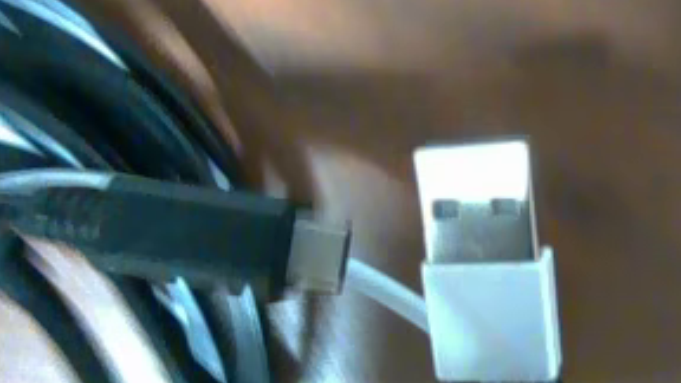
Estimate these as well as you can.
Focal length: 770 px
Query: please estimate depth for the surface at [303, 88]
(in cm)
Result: 11.2
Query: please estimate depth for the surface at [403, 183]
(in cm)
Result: 11.0
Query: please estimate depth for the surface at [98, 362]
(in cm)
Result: 12.1
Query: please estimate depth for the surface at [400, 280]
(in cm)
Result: 11.1
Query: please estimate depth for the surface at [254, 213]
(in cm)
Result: 10.2
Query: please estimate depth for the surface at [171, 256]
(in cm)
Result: 10.4
